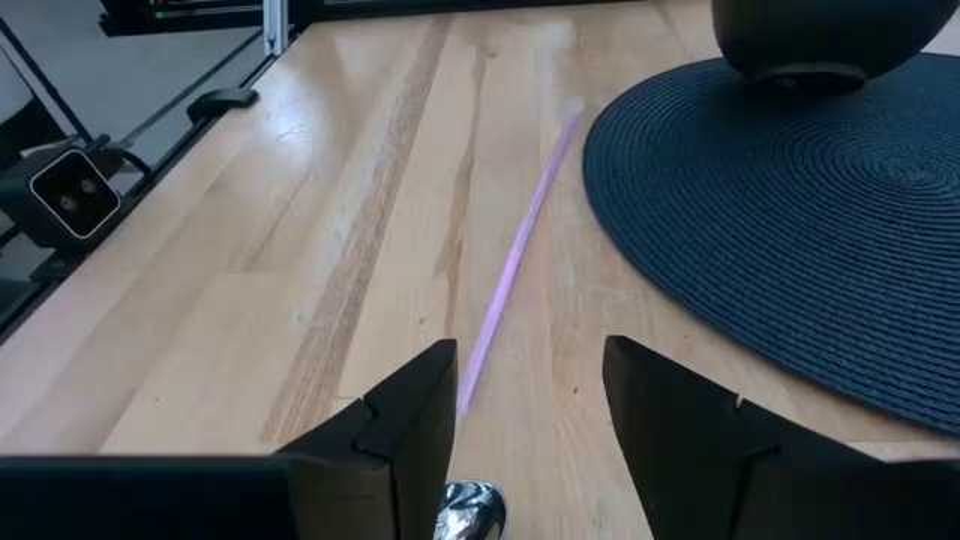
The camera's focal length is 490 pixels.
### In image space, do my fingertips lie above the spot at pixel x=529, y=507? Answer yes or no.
Yes

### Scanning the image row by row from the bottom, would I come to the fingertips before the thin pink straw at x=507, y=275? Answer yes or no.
Yes

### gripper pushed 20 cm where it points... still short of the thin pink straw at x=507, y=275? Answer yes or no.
No

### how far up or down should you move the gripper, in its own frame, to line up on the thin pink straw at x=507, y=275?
3.6 cm down

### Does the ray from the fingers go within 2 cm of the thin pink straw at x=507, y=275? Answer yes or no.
No

